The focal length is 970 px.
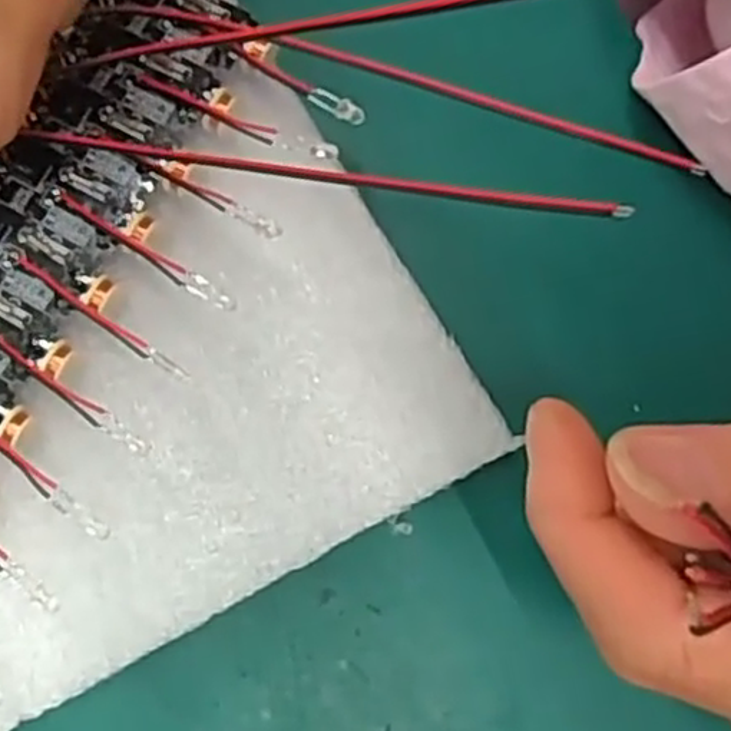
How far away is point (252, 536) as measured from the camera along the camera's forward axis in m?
0.189

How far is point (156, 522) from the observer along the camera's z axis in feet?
0.619

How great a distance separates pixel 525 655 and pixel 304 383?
0.069 m

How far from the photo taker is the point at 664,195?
0.224 m

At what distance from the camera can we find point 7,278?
19.0 centimetres

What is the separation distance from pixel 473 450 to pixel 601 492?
4.9cm

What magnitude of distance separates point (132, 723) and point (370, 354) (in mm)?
88

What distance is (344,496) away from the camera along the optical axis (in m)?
0.193

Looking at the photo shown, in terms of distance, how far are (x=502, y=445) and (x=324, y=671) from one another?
0.187ft

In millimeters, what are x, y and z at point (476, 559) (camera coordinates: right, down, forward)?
(21, 39, 203)

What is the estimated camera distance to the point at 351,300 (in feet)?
0.659

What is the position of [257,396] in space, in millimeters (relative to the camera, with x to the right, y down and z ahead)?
(-22, 6, 195)

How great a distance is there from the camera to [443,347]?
201mm

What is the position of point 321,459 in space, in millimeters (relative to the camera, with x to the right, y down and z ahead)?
(-9, 18, 194)

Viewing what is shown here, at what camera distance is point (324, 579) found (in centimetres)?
19.9

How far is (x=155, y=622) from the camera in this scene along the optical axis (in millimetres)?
185
